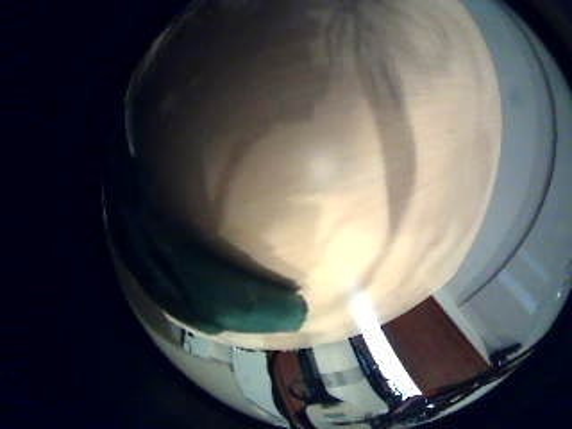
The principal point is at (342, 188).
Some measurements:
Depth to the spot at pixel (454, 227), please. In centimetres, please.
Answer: 9 centimetres
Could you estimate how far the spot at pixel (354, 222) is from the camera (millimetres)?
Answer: 54 millimetres
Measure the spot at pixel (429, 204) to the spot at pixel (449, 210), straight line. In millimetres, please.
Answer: 29 millimetres
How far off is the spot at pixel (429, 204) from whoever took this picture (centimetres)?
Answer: 7 centimetres
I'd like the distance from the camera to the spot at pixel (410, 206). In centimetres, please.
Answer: 6 centimetres
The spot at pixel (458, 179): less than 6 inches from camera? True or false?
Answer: true
